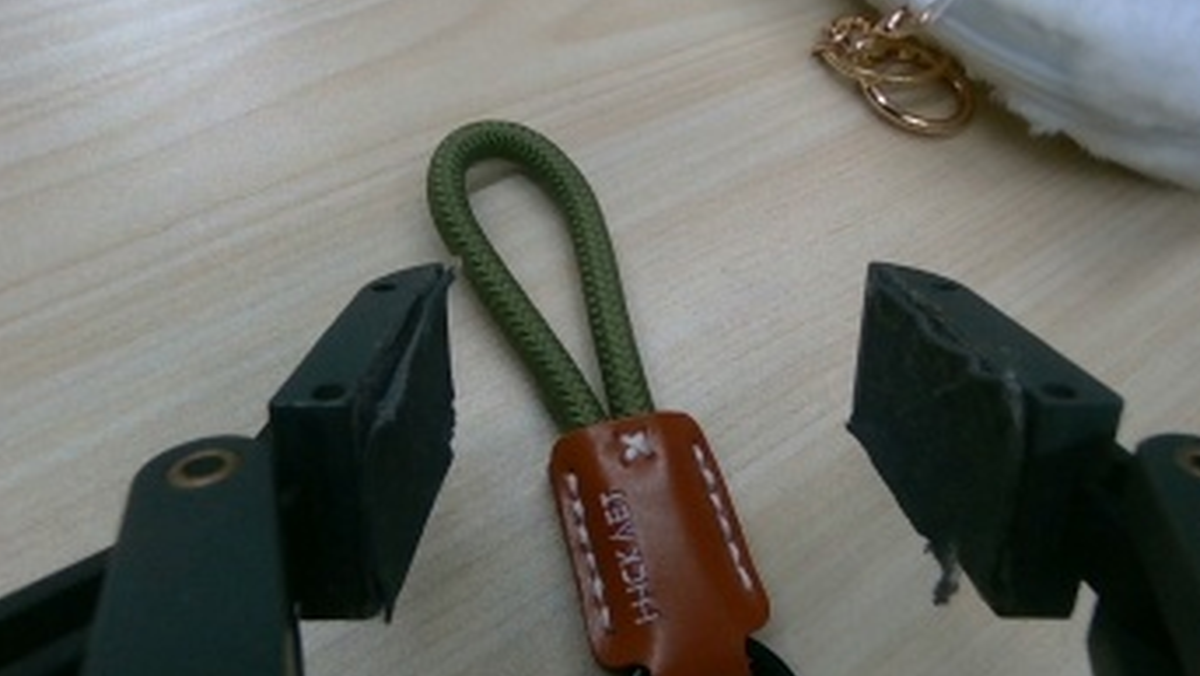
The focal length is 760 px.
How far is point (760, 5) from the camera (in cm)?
18.6
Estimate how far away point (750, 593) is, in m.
0.10
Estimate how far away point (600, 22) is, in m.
0.18
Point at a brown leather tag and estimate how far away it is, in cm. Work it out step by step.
Pixel: (673, 600)
Edges: (574, 577), (740, 536)
Apparent size = √((740 - 574)² + (577 - 536)²) = 171 px
Actual size ≈ 2.4 cm
Distance = focal length · actual size / apparent size = 760 · 2.4 / 171 = 10.7 cm
